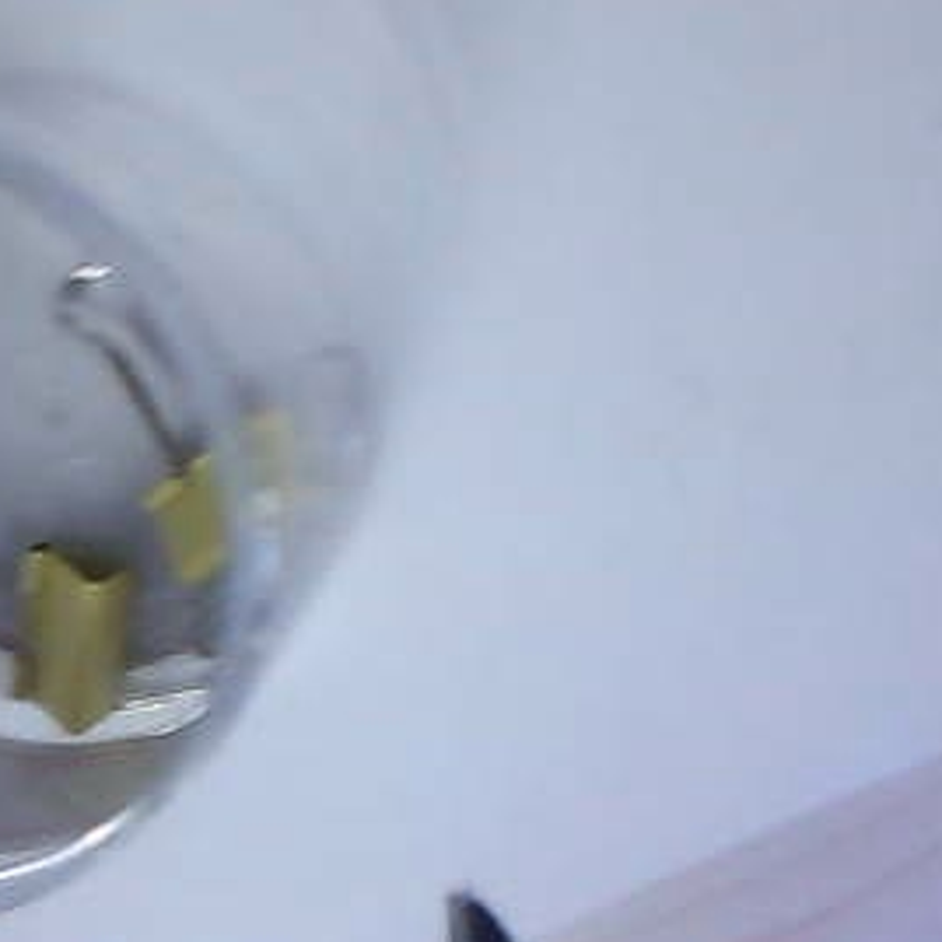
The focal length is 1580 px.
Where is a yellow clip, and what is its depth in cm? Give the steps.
Position in the image: (71, 614)
Edge pixels: (68, 730), (77, 565)
Apparent size = sqrt((77 - 68)^2 + (730 - 565)^2) = 165 px
Actual size ≈ 2.6 cm
Distance from the camera = focal length * actual size / apparent size = 1580 * 2.6 / 165 = 24.9 cm
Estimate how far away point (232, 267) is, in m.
0.236
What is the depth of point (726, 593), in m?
0.228
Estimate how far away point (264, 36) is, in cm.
22.9
